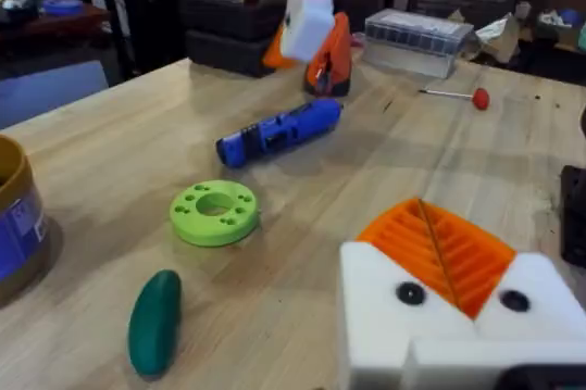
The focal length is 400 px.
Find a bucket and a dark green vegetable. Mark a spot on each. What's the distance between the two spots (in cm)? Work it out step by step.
Bucket: at (13, 231), depth ~ 30.1 cm
Dark green vegetable: at (156, 317), depth ~ 28.9 cm
Difference across the image ~ 12.9 cm
Depth difference = 30.1 - 28.9 = 1.2 cm
Distance = sqrt(difference across the image**2 + depth difference**2) = sqrt(12.9**2 + 1.2**2) = 13.0 cm
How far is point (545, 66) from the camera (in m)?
1.409
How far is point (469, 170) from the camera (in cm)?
53.6
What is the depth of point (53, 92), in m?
1.356
